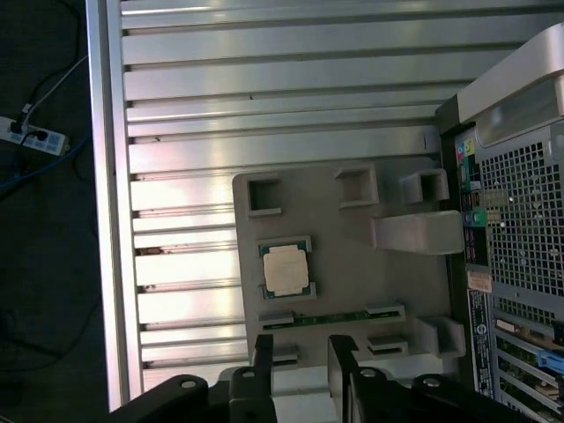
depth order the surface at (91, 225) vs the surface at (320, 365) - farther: the surface at (91, 225)
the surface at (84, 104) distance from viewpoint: 120.0 centimetres
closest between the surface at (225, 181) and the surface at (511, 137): the surface at (511, 137)
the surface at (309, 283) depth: 35.3 centimetres
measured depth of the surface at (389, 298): 36.6 centimetres
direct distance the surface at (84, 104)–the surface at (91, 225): 42.1 centimetres
